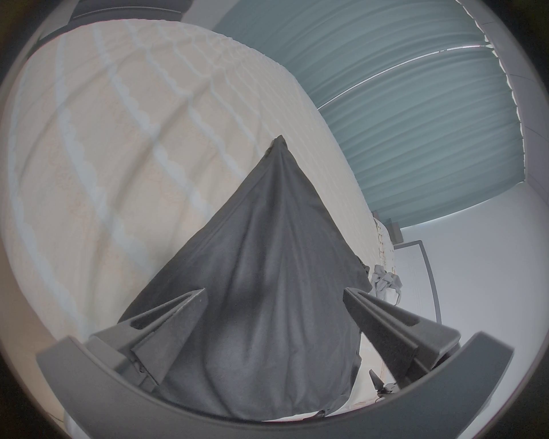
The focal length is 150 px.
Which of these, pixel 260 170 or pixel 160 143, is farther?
pixel 260 170

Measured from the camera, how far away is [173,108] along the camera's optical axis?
0.453ft

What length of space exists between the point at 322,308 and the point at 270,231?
0.19m

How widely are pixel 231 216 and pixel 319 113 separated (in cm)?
112.6

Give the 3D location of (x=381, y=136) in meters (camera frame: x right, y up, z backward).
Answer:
(1.031, 0.793, -1.104)

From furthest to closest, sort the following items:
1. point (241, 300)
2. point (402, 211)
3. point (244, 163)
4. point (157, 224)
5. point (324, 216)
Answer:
point (402, 211), point (324, 216), point (244, 163), point (241, 300), point (157, 224)

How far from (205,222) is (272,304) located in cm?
12.6

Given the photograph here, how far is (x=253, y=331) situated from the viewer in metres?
0.14

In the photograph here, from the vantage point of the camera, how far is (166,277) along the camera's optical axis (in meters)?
0.10

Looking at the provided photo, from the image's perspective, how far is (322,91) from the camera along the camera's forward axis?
1.07m

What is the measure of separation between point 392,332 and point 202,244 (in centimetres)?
15.0

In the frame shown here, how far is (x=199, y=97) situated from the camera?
172 millimetres

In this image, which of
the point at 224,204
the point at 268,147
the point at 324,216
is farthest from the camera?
the point at 324,216

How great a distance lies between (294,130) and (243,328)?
47.3 centimetres

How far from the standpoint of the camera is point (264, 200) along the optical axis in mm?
209

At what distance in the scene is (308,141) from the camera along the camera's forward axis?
459 mm

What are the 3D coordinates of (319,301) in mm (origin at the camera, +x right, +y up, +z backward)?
(84, -150, -246)

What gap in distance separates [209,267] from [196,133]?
0.528 feet

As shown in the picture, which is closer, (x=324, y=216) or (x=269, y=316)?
(x=269, y=316)

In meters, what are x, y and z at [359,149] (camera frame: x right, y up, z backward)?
(0.855, 0.698, -1.276)

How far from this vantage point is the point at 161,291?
9.5 cm

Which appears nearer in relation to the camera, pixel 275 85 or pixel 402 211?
pixel 275 85

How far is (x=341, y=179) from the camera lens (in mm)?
653
